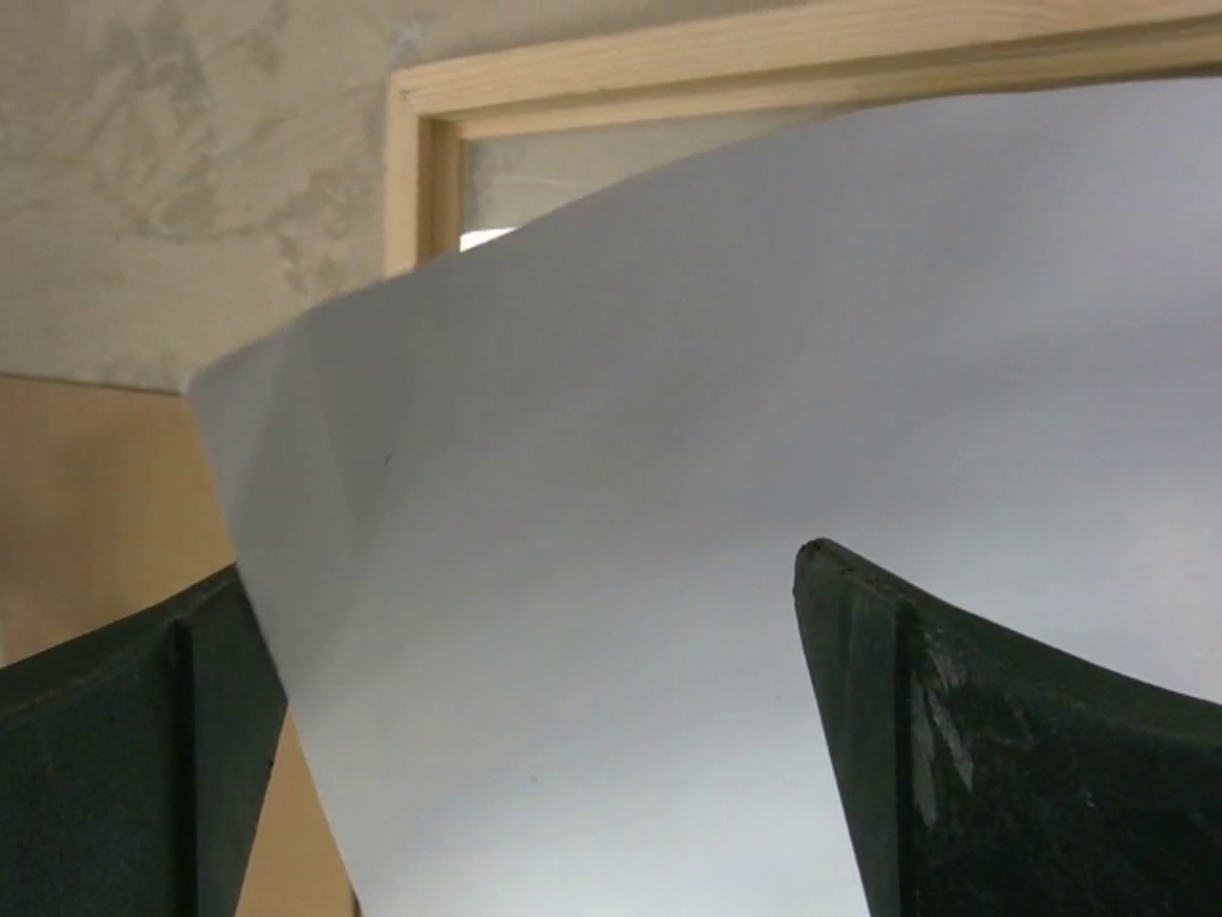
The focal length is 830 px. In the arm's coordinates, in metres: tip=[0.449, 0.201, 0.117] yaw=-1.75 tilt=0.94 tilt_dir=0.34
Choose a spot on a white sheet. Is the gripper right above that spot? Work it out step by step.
White sheet: pixel (728, 478)
Where the gripper would land: (746, 493)
Offset right in the image ~ -0.005 m
Offset up in the image ~ 0.004 m
Image right, in the arm's axes = (cos(yaw), sin(yaw)) = (cos(-1.75), sin(-1.75)) = (-0.178, -0.984)
Image up, in the arm's axes = (-sin(yaw), cos(yaw)) = (0.984, -0.178)
Move = offset right * image right + offset up * image up = -0.005 * (-0.178, -0.984) + 0.004 * (0.984, -0.178) = (0.005, 0.004) m
New position = tip + move = (0.449, 0.201) + (0.005, 0.004) = (0.454, 0.205) m
Distance to move = sqrt(0.005**2 + 0.004**2) = 0.006 m
Lined up (within 0.02 m)? 0.006 < 0.02, so yes
